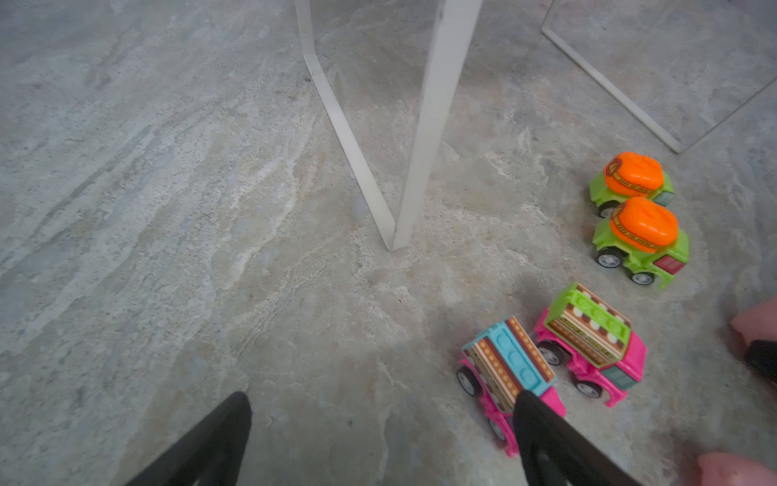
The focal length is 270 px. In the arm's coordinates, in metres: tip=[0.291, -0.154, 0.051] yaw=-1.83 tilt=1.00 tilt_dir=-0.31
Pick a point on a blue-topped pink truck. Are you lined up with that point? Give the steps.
Blue-topped pink truck: at (504, 365)
Going straight down, the gripper lands at: (372, 410)
Offset right in the image ≈ 0.052 m
Offset up in the image ≈ 0.014 m
Image right, in the arm's axes = (cos(yaw), sin(yaw)) = (cos(-1.83), sin(-1.83)) = (-0.256, -0.967)
Image up, in the arm's axes = (-sin(yaw), cos(yaw)) = (0.967, -0.256)
Move = offset right * image right + offset up * image up = 0.052 * (-0.256, -0.967) + 0.014 * (0.967, -0.256) = (0.000, -0.054) m
New position = tip + move = (0.291, -0.154) + (0.000, -0.054) = (0.291, -0.208) m
Distance to move = sqrt(0.000^2 + (-0.054)^2) = 0.054 m
Lined up (within 0.02 m)? 0.054 >= 0.02, so no
